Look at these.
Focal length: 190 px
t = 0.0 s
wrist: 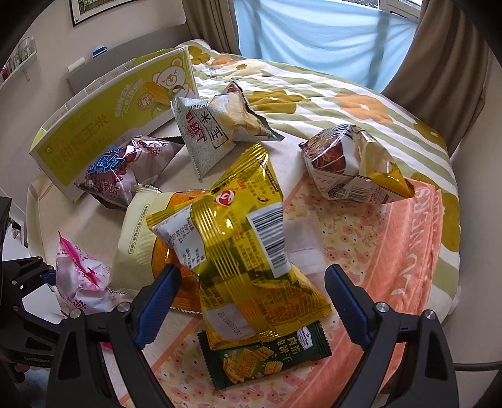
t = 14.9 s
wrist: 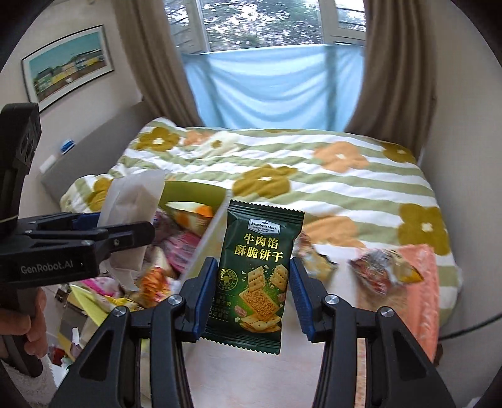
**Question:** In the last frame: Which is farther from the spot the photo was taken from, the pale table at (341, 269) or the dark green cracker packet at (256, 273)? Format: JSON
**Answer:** {"answer": "pale table"}

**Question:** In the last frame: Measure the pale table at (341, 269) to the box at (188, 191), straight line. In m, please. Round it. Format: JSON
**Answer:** {"answer_m": 0.31}

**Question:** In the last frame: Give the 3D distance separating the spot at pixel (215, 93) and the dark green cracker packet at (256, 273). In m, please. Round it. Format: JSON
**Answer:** {"answer_m": 1.46}

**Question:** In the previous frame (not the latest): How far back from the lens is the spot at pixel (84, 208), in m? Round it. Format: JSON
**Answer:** {"answer_m": 0.20}

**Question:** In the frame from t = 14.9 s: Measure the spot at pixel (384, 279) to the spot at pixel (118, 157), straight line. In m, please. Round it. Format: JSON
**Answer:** {"answer_m": 1.42}

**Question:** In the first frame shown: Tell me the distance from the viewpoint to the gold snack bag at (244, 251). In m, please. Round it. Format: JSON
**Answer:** {"answer_m": 0.08}

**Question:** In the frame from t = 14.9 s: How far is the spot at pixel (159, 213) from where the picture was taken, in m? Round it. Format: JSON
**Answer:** {"answer_m": 0.33}

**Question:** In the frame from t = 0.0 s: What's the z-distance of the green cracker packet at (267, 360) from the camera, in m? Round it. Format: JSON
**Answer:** {"answer_m": 0.11}

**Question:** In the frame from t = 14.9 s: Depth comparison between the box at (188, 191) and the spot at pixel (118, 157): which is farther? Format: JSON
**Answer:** {"answer": "spot at pixel (118, 157)"}

